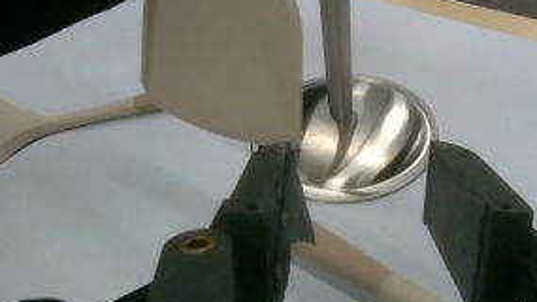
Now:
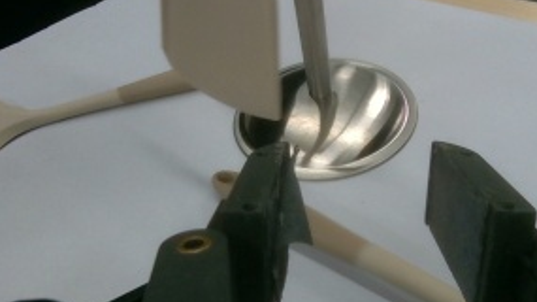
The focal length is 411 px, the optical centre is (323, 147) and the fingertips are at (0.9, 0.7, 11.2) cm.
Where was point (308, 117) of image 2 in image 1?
[327, 137]
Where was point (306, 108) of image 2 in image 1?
[325, 127]
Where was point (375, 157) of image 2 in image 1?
[395, 181]
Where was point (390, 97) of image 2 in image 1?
[409, 116]
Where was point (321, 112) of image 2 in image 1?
[340, 131]
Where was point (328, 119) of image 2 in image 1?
[346, 139]
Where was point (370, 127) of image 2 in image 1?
[388, 148]
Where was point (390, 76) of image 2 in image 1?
[409, 94]
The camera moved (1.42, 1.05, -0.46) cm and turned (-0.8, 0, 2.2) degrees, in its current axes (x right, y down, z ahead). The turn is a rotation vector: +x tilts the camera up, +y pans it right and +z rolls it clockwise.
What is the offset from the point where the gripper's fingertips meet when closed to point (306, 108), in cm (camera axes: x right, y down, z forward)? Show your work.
In image 1: (325, 127)
Lens distortion: small
With the camera's turn undone = (325, 127) rotated by (0.8, 0, -2.2) degrees = (324, 121)
Parallax in x = 324 - 306 = 18 px
Pixels from centre = 324 - 323 = 1 px
Depth = (focal length * move right - pixels from centre * move ahead) / parallax = (411 * 1.42 - 1 * (-0.46)) / 18 = (583.62 - (-0.46)) / 18 = 584.08 / 18 = 32.4 cm
Right of the camera = (x - centre x) * depth / focal length = (306 - 323) * 32.4 / 411 = -1.3 cm
Down from the camera = (y - centre y) * depth / focal length = (108 - 147) * 32.4 / 411 = -3.1 cm
Offset = (right, down, depth) - fingertips = (-1.3, -3.1, 32.4) - (0.9, 0.7, 11.2) = (-2.2, -3.8, 21.2) cm
Would closing now pinch that exact spot? no
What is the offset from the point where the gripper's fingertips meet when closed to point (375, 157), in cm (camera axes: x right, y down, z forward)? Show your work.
In image 1: (395, 181)
Lens distortion: small
With the camera's turn undone = (395, 181) rotated by (0.8, 0, -2.2) degrees = (396, 172)
Parallax in x = 396 - 375 = 21 px
Pixels from centre = 396 - 323 = 73 px
Depth = (focal length * move right - pixels from centre * move ahead) / parallax = (411 * 1.42 - 73 * (-0.46)) / 21 = (583.62 - (-33.58)) / 21 = 617.2 / 21 = 29.4 cm
Right of the camera = (x - centre x) * depth / focal length = (375 - 323) * 29.4 / 411 = 3.7 cm
Down from the camera = (y - centre y) * depth / focal length = (157 - 147) * 29.4 / 411 = 0.7 cm
Offset = (right, down, depth) - fingertips = (3.7, 0.7, 29.4) - (0.9, 0.7, 11.2) = (2.8, 0.0, 18.2) cm
Would closing now pinch that exact spot? no
